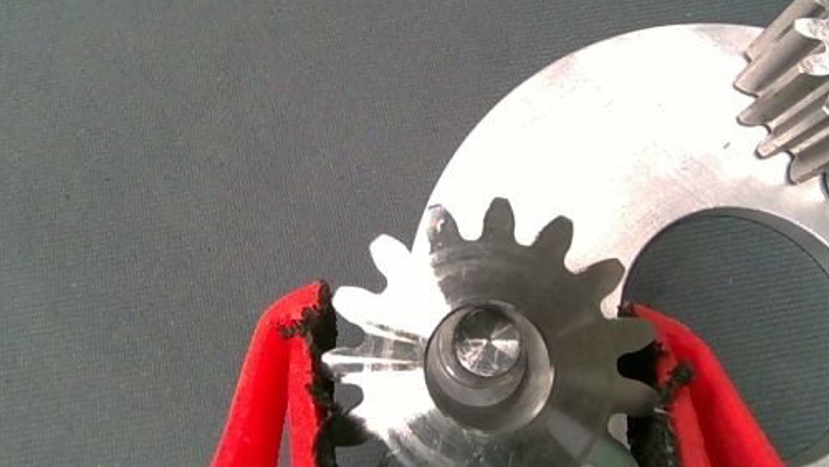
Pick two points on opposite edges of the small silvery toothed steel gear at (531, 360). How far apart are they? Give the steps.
True size ~ 3.8 cm
Edge pixels: (354, 421), (645, 322)
Apparent size = sqrt((645 - 354)**2 + (421 - 322)**2) = 307 px
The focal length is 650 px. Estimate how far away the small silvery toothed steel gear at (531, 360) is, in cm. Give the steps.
Distance from the camera = focal length * true size / apparent size = 650 * 3.8 / 307 = 8.0 cm
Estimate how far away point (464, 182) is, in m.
0.13
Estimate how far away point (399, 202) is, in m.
0.14
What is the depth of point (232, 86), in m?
0.15
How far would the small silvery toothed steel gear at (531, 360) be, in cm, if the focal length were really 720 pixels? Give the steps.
Distance from the camera = focal length * true size / apparent size = 720 * 3.8 / 307 = 8.9 cm
